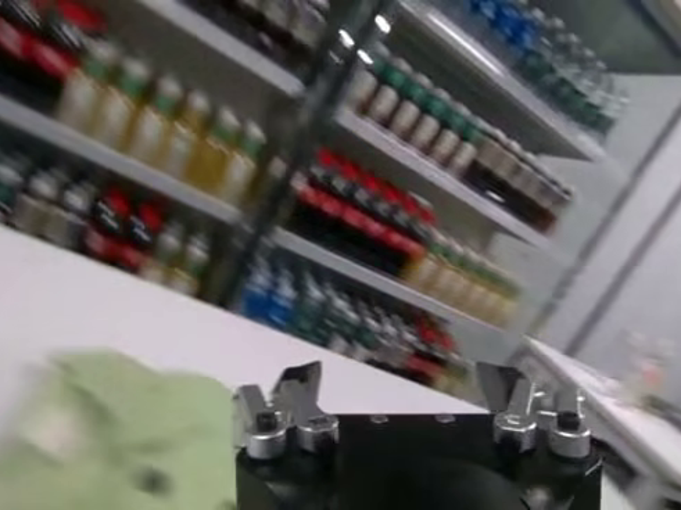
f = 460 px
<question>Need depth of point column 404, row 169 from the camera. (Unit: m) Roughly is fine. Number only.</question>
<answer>1.6</answer>
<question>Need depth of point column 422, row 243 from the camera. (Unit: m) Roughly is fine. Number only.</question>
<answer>1.4</answer>
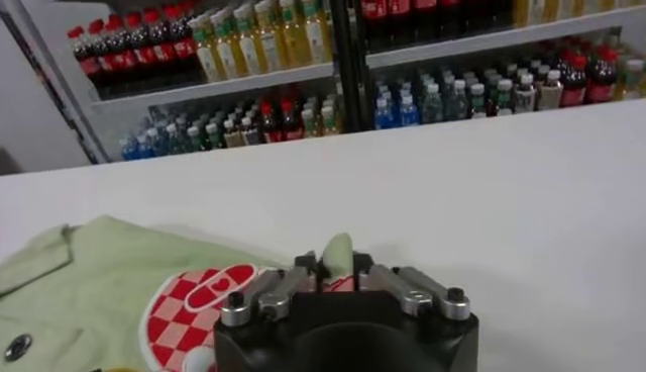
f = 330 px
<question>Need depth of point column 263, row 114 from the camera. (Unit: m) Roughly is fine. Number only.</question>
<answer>1.2</answer>
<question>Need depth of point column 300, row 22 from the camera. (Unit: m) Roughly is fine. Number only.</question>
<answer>1.0</answer>
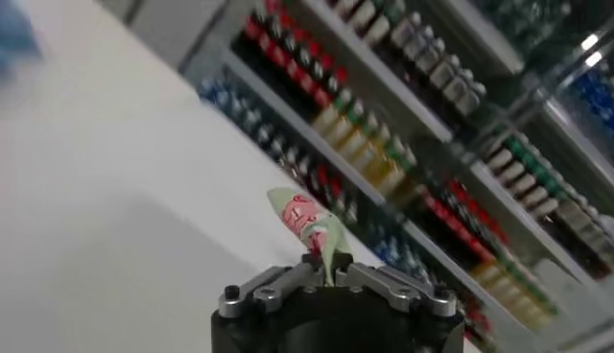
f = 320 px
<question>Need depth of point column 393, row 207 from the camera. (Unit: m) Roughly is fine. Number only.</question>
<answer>1.2</answer>
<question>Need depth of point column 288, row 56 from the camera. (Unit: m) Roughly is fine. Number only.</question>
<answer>1.2</answer>
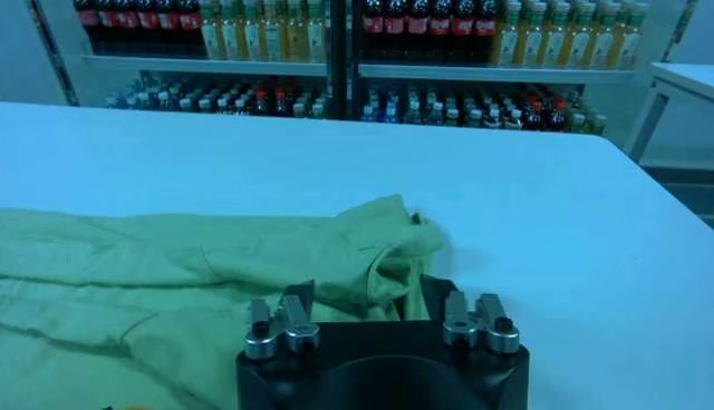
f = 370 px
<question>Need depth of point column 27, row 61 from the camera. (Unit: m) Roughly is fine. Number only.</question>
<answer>1.9</answer>
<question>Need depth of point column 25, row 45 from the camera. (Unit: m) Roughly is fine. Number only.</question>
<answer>1.8</answer>
